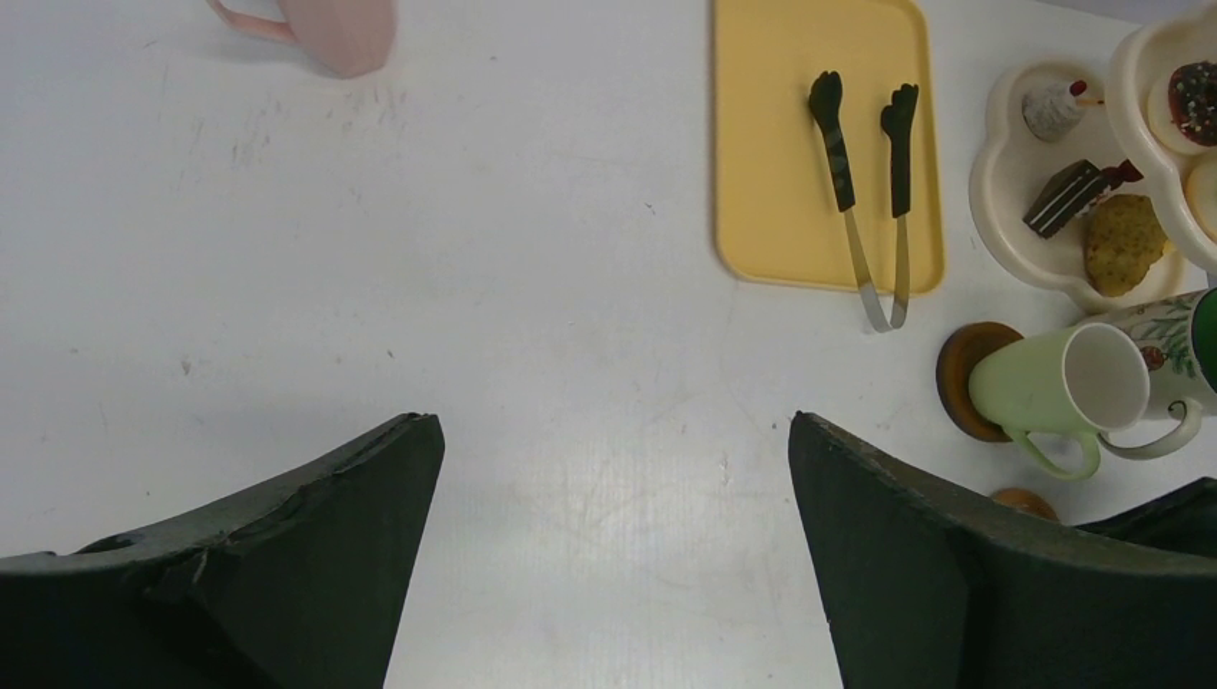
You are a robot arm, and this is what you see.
(1) Which side edge, left or right, could the round brown coaster near (978, 338) reach only after the longer sideways trip?
Solution: Left.
(2) Which side of the round brown coaster near (978, 338) do I nudge, left or right, so it ends up farther from the middle of the image?
Solution: Left.
